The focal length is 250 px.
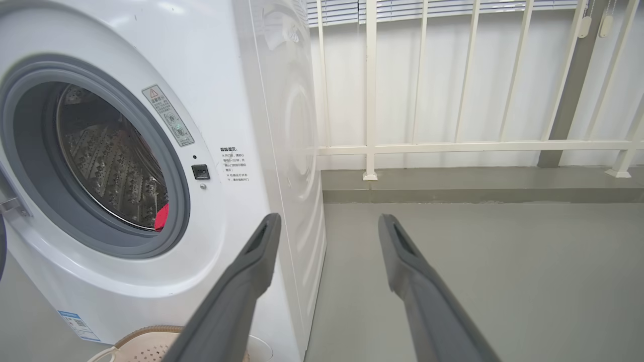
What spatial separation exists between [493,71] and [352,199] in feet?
2.634

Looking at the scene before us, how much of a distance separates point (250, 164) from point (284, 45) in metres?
0.212

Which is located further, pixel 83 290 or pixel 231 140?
pixel 83 290

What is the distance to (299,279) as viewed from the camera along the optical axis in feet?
1.572

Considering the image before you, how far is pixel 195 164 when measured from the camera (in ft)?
1.116

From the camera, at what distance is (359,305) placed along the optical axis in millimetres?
640

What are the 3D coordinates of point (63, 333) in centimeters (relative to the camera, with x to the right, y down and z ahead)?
(-69.6, 41.6, 62.1)

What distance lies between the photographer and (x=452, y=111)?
3.586ft

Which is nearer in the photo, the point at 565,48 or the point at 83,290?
the point at 83,290

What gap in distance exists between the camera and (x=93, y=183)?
516mm

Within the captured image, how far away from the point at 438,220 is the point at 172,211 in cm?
92.5

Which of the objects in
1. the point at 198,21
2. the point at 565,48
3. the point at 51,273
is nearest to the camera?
the point at 198,21

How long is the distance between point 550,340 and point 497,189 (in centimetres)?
68.4

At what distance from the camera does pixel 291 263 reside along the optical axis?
425 mm

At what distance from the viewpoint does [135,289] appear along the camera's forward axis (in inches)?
18.14

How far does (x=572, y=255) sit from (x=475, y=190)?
40.9 centimetres

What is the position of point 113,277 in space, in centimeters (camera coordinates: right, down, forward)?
(-40.7, 19.2, 46.8)

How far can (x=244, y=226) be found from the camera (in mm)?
350

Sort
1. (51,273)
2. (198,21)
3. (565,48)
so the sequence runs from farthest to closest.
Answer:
1. (565,48)
2. (51,273)
3. (198,21)

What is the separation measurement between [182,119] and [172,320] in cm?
40.1

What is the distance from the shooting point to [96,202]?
49.6 centimetres

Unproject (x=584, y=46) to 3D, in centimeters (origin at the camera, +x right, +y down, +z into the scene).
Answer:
(105.4, -53.5, 91.4)

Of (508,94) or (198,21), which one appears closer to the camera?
(198,21)
